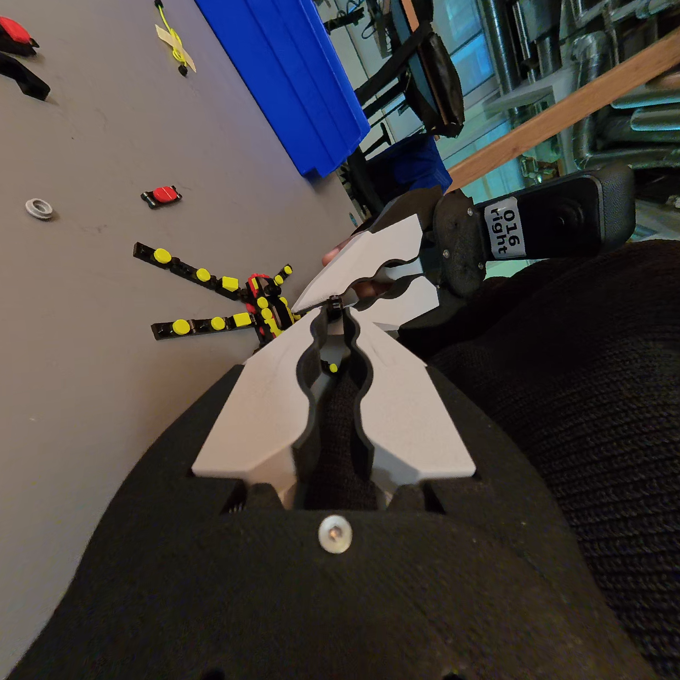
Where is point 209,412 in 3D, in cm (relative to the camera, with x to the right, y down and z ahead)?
(-3.6, 2.0, 7.8)

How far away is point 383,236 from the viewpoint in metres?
0.172

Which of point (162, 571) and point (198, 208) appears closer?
point (162, 571)

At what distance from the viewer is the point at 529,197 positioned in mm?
174

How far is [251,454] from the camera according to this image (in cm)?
6.8

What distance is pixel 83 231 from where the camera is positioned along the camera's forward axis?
0.433ft

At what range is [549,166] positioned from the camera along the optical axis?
4.346 m

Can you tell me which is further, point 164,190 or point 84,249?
point 164,190

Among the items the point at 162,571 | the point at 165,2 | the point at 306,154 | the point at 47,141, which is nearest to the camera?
the point at 162,571

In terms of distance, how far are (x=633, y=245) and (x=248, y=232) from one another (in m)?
0.339

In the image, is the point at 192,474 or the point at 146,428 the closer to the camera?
the point at 192,474

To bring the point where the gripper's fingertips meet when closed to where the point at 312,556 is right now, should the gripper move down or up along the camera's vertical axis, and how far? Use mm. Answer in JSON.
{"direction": "down", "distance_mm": 50}

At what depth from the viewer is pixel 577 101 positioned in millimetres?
2098

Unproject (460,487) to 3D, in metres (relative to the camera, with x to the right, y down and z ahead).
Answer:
(0.026, 0.032, 0.062)

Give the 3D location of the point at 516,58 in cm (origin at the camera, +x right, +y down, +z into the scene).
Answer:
(261.5, -415.5, 421.8)

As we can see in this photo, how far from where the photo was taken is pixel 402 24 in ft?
4.087

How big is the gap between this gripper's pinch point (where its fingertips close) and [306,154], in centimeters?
34.9

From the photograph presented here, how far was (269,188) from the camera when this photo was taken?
0.315 m

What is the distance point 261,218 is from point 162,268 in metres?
0.139

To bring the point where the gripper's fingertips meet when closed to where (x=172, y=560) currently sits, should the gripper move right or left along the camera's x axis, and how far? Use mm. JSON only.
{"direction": "left", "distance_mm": 28}

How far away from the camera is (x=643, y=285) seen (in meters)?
0.207

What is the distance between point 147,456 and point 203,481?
0.017 m

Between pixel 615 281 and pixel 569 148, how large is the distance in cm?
439.8

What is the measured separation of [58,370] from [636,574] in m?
0.244

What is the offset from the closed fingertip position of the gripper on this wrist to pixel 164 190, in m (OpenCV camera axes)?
(-0.107, -0.077, 0.022)

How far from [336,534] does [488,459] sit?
39mm

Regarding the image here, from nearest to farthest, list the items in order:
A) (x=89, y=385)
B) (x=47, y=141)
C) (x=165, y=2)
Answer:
(x=89, y=385)
(x=47, y=141)
(x=165, y=2)
